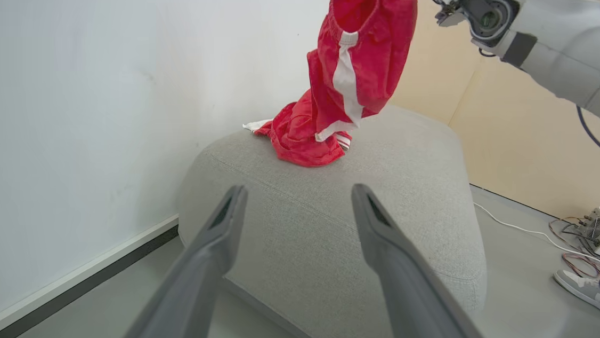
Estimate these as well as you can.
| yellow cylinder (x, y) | not in view |
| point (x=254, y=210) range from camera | 43 cm |
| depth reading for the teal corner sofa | no teal corner sofa in this image |
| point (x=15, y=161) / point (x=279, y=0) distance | 67 cm |
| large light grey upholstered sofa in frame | yes |
